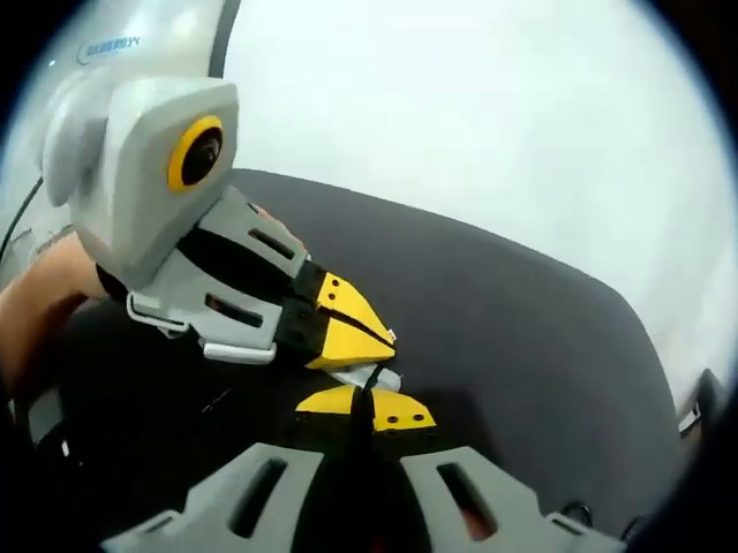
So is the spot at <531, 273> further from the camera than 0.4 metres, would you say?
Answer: No
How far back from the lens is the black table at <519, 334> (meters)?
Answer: 0.189 metres
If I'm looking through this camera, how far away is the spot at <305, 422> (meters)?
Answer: 0.074 metres
